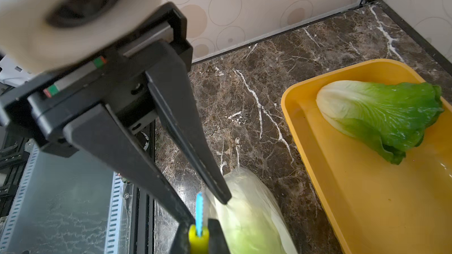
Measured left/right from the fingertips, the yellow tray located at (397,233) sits thirteen inches to the right.
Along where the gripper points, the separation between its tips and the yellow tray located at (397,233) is six inches.
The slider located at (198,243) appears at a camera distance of three inches.
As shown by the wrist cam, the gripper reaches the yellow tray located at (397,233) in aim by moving down.
